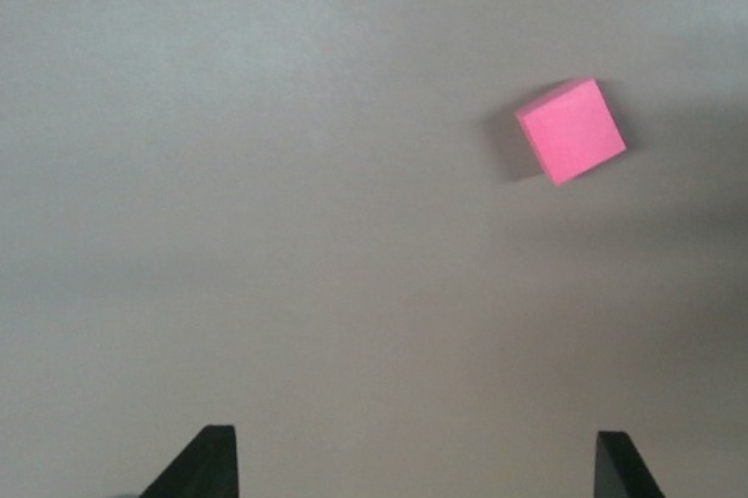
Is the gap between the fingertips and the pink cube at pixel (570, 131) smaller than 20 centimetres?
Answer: Nope.
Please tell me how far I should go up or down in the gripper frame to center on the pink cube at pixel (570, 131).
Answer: 11.2 centimetres up.
